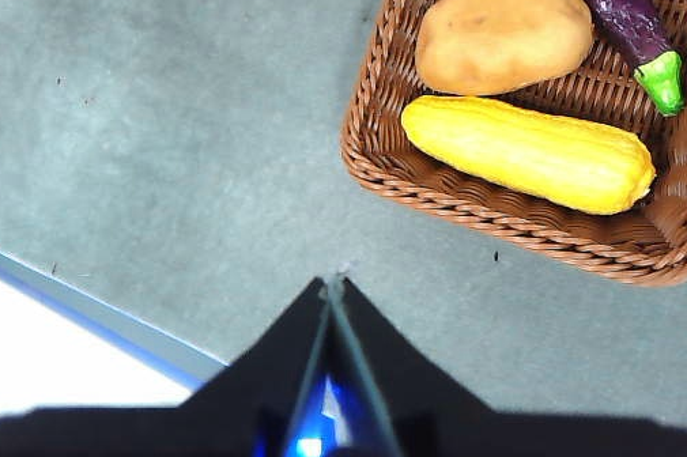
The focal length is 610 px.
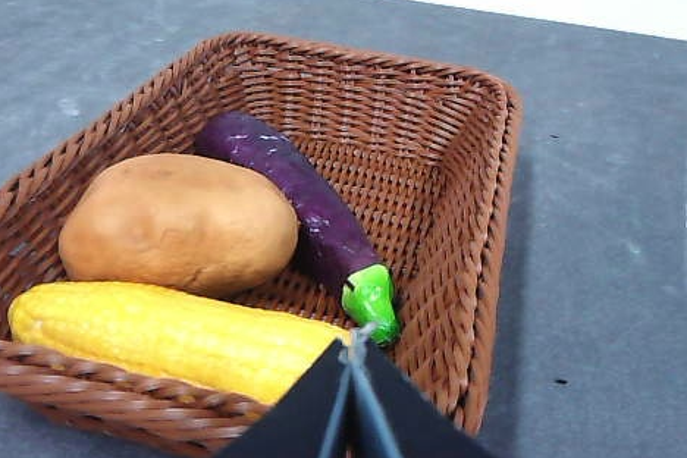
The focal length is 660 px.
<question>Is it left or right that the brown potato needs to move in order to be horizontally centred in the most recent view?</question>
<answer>Right.</answer>
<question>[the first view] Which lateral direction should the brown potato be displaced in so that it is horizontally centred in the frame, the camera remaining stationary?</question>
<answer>Left.</answer>
